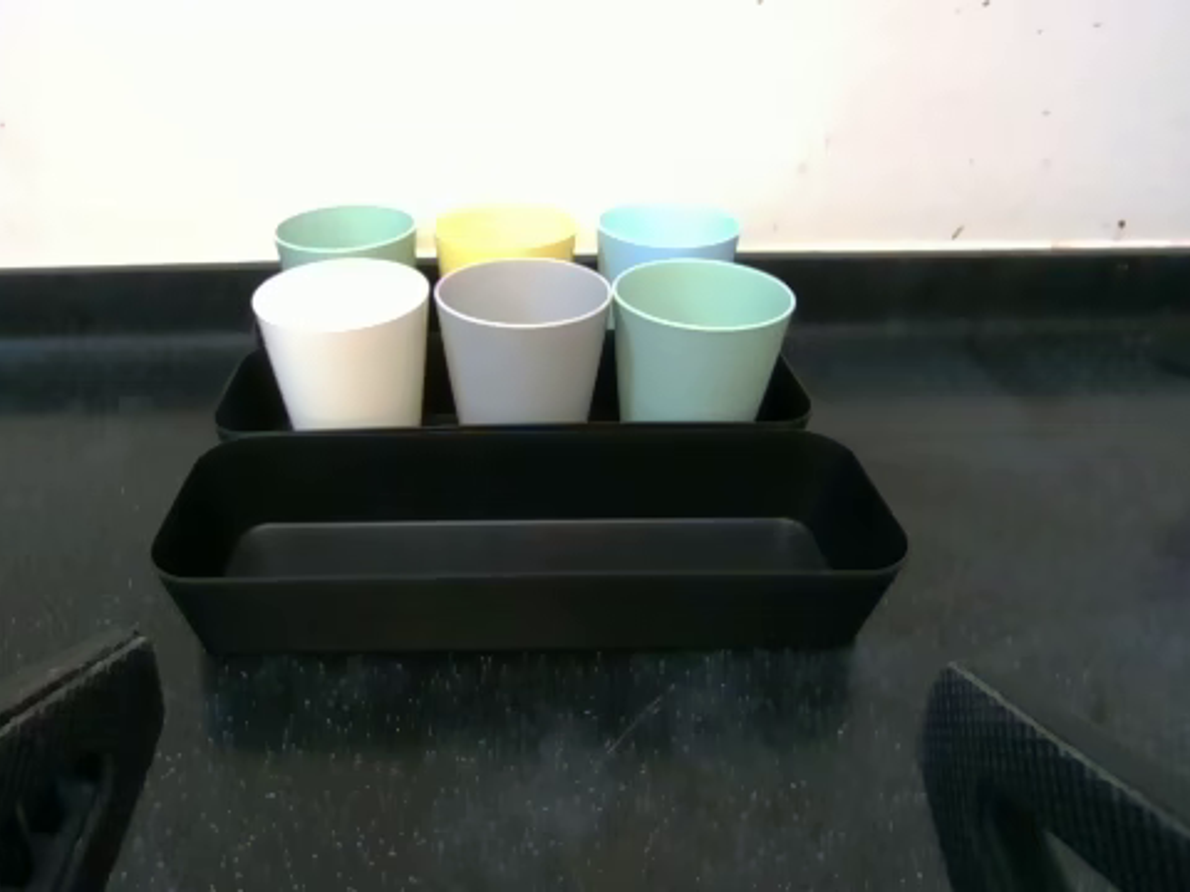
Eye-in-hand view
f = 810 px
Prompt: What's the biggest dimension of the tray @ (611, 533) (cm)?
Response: 26.0 cm

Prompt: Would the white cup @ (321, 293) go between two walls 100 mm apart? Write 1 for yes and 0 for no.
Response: 1

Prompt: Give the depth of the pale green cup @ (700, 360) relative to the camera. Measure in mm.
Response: 323 mm

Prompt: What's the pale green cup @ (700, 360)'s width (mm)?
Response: 66 mm

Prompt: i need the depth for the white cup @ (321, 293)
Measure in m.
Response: 0.357 m

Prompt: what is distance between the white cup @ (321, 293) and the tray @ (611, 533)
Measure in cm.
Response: 16.5 cm

